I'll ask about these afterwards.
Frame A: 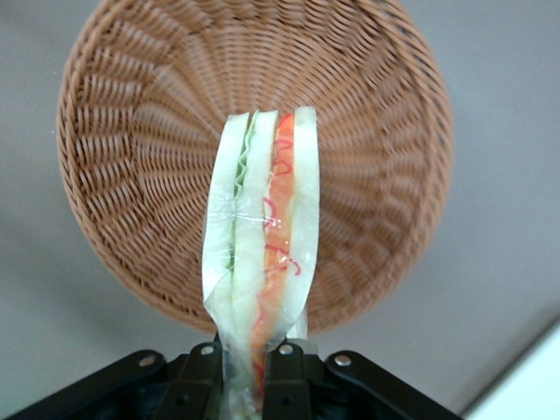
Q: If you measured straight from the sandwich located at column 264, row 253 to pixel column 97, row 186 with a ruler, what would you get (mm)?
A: 212
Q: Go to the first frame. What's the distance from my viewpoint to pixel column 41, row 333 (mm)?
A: 379
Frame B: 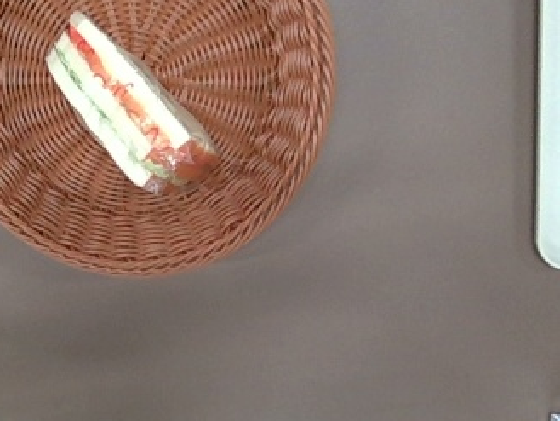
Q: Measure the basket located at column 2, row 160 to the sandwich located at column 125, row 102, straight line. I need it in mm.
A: 136
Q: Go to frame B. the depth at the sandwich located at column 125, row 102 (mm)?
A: 442
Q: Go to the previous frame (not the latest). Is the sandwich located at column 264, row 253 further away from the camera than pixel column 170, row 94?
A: No.
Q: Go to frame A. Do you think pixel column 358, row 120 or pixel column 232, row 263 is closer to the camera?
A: pixel column 232, row 263
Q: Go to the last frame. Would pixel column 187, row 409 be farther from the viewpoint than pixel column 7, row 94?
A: Yes.
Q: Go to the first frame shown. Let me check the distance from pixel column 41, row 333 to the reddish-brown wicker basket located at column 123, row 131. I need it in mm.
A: 261
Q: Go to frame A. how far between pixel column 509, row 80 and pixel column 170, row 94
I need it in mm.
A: 271
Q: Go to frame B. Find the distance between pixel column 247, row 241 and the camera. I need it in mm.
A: 519
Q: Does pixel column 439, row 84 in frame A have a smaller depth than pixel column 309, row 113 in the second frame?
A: Yes.
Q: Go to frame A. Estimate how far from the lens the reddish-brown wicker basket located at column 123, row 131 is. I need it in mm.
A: 291
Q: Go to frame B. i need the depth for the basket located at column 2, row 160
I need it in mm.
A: 506
